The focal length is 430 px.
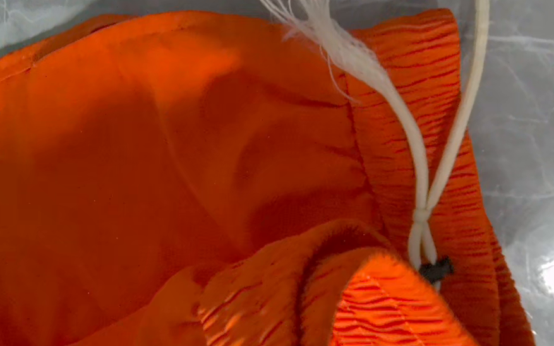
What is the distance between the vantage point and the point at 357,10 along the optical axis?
193 mm

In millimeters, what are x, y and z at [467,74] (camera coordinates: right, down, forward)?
(84, -41, 186)

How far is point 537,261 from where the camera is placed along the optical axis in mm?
201

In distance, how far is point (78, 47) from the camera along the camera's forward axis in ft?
0.747

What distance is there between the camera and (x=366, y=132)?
193mm

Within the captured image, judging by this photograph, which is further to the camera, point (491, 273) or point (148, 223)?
point (148, 223)

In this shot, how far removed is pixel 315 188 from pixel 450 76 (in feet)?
0.248

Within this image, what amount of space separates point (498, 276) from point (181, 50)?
6.89 inches

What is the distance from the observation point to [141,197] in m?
0.250

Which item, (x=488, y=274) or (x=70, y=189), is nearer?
(x=488, y=274)

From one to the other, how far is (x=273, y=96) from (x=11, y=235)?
0.220 metres

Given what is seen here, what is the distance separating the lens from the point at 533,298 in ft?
0.680

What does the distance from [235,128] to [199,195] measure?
42mm

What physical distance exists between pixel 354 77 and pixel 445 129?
4.5 cm

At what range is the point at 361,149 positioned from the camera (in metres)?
0.196

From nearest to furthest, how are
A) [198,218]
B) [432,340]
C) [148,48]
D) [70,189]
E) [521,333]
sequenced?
[432,340]
[521,333]
[148,48]
[198,218]
[70,189]

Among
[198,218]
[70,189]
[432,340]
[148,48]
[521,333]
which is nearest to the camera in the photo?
[432,340]

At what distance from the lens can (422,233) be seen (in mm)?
192

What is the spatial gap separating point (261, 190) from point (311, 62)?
63mm

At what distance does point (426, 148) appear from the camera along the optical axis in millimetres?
186

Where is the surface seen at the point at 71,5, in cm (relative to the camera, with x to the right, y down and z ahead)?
(-11.2, -8.6, 23.8)

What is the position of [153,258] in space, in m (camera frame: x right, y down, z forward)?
(-0.075, 0.050, 0.261)
